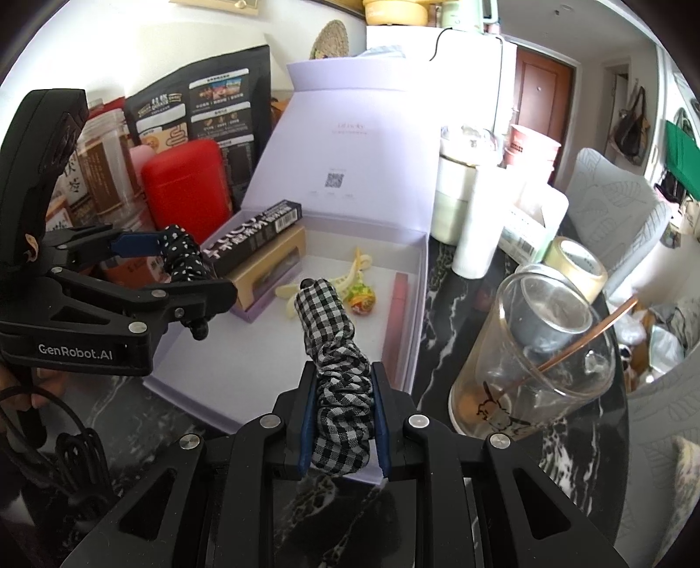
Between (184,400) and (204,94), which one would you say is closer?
(184,400)

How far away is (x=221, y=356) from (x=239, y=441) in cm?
17.4

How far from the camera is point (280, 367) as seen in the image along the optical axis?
21.4 centimetres

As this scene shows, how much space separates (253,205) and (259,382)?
0.207 metres

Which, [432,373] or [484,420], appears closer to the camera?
[484,420]

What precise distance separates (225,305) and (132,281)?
7.40 inches

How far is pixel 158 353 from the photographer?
8.19 inches

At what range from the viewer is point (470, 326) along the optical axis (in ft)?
0.811

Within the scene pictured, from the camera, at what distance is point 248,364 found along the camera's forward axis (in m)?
0.215

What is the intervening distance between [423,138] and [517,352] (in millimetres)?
276

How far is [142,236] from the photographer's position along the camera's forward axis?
0.491ft

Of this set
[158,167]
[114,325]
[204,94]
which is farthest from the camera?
[204,94]

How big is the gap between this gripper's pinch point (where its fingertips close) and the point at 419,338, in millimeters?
63

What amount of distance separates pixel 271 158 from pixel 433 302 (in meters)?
0.263

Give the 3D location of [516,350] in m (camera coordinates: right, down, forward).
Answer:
(0.075, 0.023, 0.099)

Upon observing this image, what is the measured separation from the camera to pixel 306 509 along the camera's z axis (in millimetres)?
137

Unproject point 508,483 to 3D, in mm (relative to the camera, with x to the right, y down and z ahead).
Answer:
(41, 46, 46)

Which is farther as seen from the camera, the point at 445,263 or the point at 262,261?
the point at 445,263

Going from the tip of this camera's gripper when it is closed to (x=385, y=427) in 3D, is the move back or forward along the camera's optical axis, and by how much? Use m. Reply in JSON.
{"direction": "back", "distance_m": 0.054}

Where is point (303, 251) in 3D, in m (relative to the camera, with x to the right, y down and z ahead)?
(-0.043, -0.050, 0.284)

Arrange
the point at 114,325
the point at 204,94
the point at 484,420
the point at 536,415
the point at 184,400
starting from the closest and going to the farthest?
1. the point at 114,325
2. the point at 536,415
3. the point at 484,420
4. the point at 184,400
5. the point at 204,94

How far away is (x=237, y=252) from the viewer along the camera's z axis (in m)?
0.215

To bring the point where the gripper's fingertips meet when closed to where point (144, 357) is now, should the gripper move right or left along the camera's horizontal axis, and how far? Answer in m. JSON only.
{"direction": "left", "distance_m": 0.070}

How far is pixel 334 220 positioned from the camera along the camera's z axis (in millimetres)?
278

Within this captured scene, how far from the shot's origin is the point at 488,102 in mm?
596

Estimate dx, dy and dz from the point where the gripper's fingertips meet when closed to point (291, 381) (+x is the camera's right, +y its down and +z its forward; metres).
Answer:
(-0.043, 0.030, 0.077)

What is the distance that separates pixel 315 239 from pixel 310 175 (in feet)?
0.249
